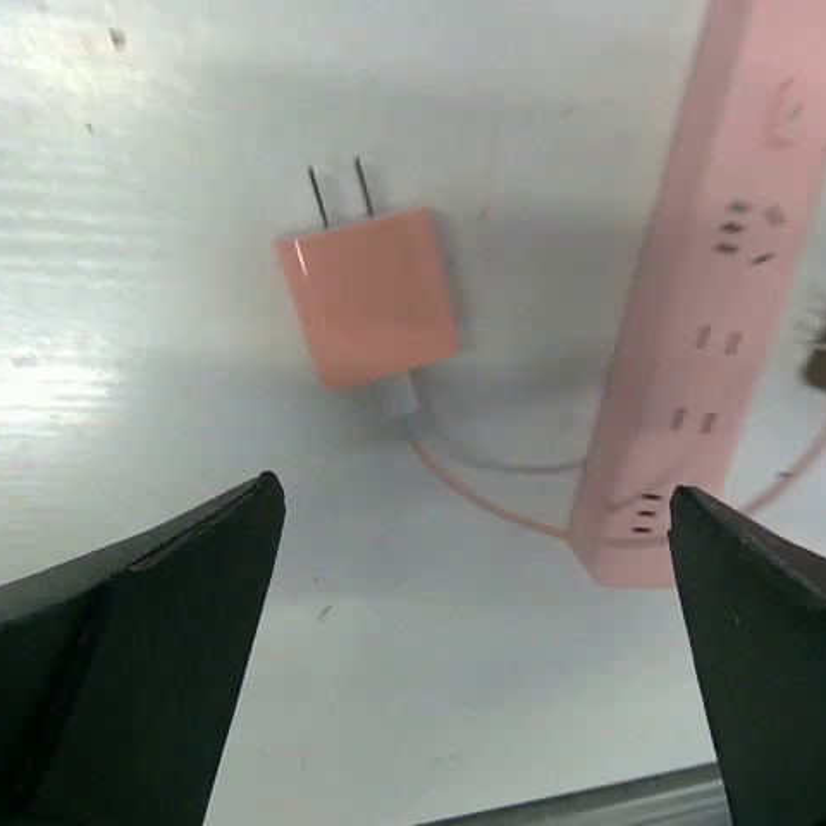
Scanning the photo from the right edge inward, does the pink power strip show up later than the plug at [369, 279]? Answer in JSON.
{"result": "no"}

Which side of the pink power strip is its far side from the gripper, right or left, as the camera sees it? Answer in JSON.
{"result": "right"}

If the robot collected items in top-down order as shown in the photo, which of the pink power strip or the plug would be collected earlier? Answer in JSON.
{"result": "the pink power strip"}

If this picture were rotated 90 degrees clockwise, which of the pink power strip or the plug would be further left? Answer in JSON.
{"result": "the plug"}

